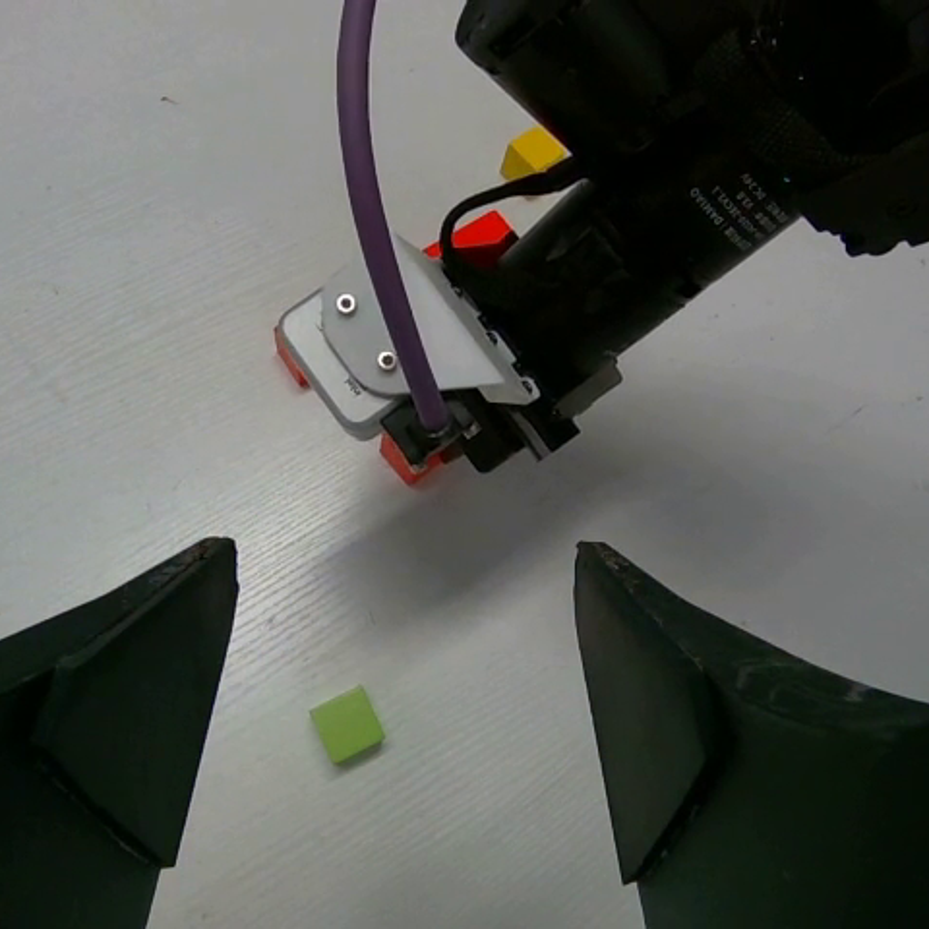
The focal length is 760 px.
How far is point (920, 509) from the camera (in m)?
0.421
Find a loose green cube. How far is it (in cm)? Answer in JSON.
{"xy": [343, 728], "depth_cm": 33.3}
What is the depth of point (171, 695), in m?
0.114
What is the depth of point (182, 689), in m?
0.120
